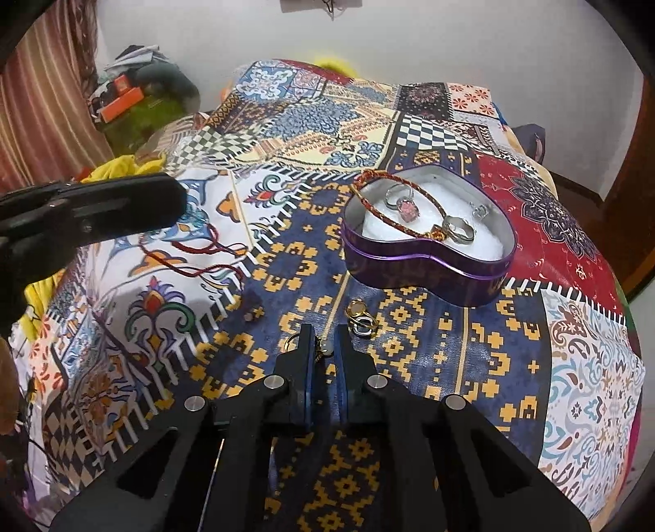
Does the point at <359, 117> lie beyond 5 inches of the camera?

Yes.

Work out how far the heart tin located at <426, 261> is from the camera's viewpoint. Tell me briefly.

It's 5 inches away.

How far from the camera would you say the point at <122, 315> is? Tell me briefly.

The depth is 5 inches.

